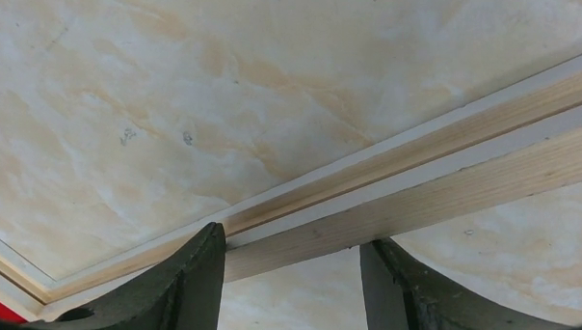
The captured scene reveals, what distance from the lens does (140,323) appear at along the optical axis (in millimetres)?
64

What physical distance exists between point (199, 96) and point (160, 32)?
0.074 feet

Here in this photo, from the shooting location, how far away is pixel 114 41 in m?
0.131

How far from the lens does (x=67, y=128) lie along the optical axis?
162 millimetres

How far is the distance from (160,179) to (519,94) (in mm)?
128

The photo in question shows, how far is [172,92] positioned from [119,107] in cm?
2.5

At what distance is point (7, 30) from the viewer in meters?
0.139

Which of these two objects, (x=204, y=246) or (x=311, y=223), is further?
(x=311, y=223)

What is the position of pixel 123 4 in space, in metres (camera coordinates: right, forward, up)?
(-0.048, 0.122, 0.046)

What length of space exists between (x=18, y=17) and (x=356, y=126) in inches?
4.46

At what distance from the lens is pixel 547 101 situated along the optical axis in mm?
102

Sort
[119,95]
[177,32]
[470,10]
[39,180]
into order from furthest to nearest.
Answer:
[39,180] > [119,95] > [177,32] > [470,10]

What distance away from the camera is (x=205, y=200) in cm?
16.6

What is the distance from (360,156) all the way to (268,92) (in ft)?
0.115

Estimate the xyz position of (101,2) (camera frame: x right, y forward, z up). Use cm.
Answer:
(-5.5, 12.3, 4.7)

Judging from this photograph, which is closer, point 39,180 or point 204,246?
point 204,246

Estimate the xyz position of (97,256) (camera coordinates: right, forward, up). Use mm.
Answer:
(-102, 218, -48)

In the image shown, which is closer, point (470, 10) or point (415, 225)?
point (470, 10)

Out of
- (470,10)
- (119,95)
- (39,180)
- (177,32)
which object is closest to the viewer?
(470,10)

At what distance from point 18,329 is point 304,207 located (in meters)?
0.111

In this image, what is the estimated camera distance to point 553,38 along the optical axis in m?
0.097

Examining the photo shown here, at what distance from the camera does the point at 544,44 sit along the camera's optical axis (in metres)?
0.098

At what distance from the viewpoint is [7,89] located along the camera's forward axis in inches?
6.19
